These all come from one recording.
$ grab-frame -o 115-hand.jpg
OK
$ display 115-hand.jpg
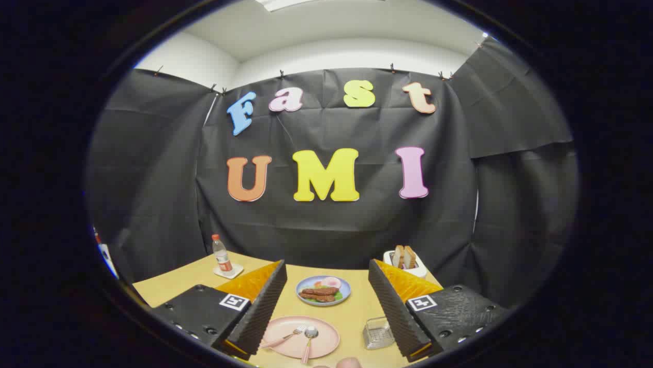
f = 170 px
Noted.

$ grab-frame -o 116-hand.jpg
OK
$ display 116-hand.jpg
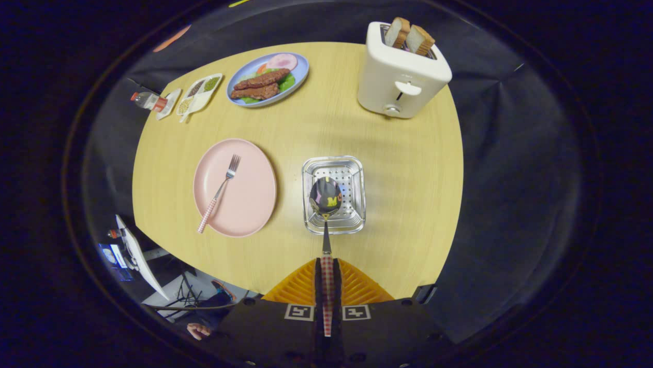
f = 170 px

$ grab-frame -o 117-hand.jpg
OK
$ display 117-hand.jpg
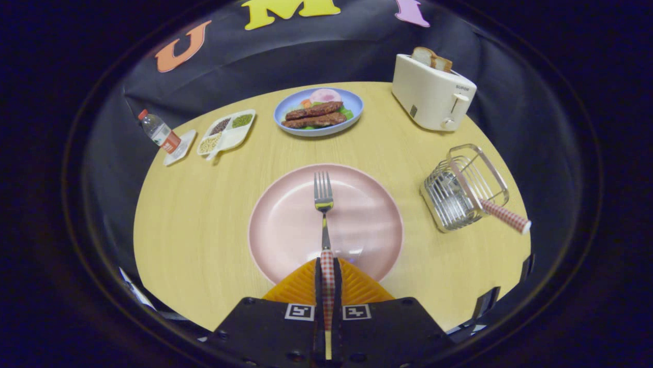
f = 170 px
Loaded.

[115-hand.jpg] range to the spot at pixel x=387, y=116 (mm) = 812
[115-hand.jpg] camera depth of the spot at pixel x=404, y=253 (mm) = 466
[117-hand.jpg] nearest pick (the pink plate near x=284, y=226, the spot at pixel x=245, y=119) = pink plate near x=284, y=226
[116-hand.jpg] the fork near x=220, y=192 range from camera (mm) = 301
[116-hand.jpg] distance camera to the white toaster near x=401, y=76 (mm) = 158
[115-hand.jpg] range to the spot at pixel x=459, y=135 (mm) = 698
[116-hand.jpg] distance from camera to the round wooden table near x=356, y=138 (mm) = 302
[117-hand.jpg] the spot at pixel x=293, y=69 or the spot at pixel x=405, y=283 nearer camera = spot at pixel x=405, y=283
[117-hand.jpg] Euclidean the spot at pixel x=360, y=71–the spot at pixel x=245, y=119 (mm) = 472
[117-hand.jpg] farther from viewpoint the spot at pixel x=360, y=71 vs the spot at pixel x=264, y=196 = spot at pixel x=360, y=71
